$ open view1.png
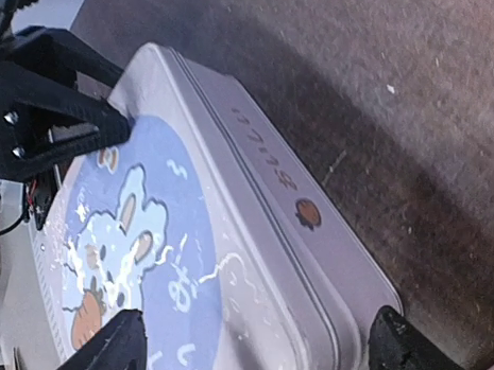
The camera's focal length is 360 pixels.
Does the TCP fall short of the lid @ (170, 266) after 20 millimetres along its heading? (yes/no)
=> yes
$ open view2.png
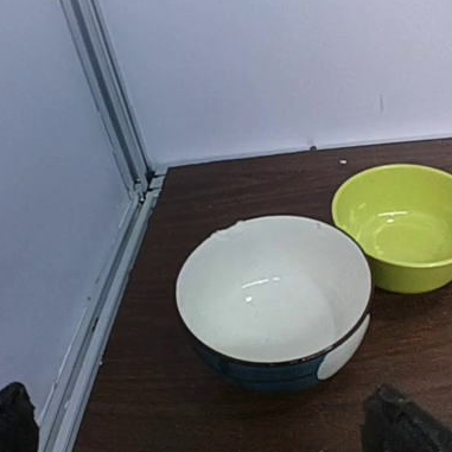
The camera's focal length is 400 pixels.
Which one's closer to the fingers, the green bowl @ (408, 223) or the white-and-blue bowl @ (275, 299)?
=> the white-and-blue bowl
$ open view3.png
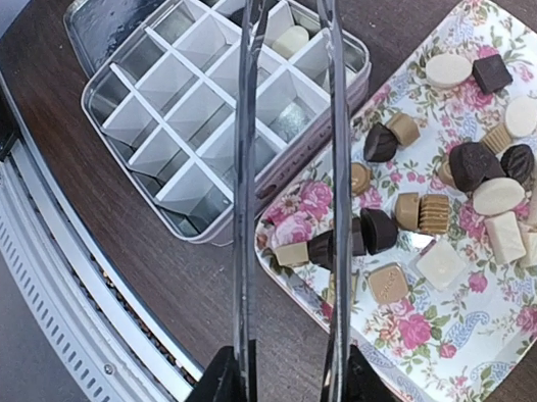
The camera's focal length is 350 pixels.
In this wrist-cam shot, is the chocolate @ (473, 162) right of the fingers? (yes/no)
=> yes
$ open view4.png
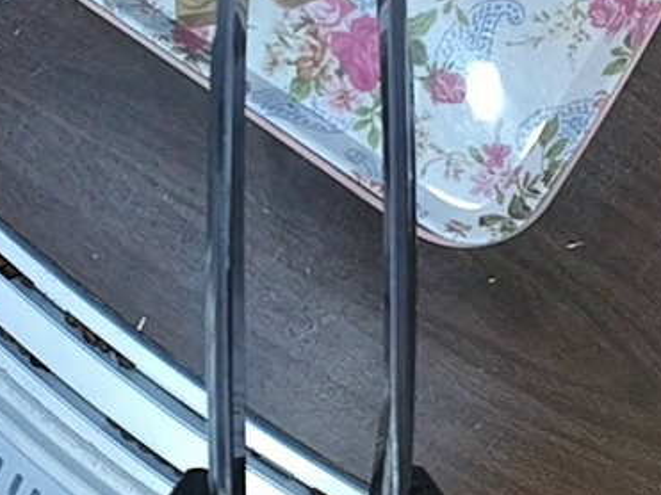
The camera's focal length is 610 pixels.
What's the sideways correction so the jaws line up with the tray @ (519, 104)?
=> right 74 millimetres
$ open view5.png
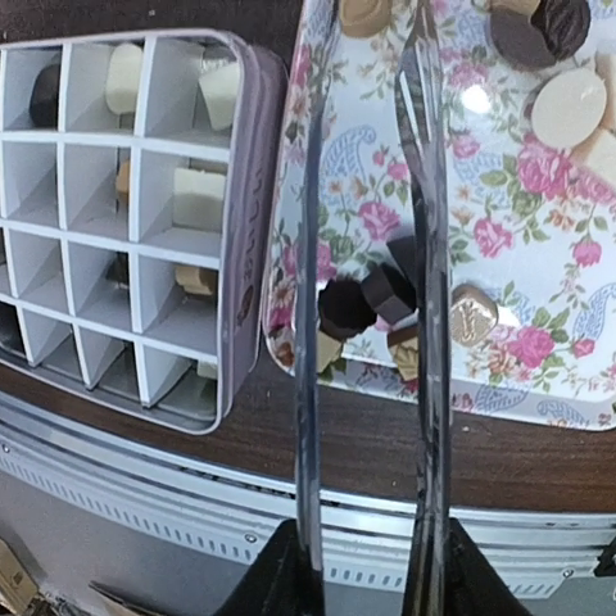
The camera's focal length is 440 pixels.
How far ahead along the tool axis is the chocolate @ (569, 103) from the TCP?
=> about 109 millimetres
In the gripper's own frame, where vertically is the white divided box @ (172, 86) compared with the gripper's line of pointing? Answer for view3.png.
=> up 43 millimetres
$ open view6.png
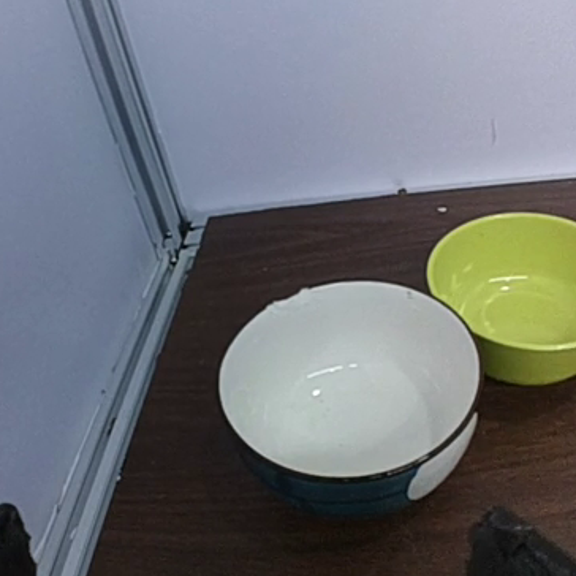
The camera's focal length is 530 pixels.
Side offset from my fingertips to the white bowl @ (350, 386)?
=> right 50 millimetres
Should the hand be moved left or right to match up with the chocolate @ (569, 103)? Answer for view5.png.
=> right
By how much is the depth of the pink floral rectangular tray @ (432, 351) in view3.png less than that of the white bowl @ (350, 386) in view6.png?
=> 45 millimetres
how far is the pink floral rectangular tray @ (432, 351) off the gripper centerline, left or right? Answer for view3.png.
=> right 104 millimetres
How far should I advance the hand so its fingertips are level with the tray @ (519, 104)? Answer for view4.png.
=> about 127 millimetres
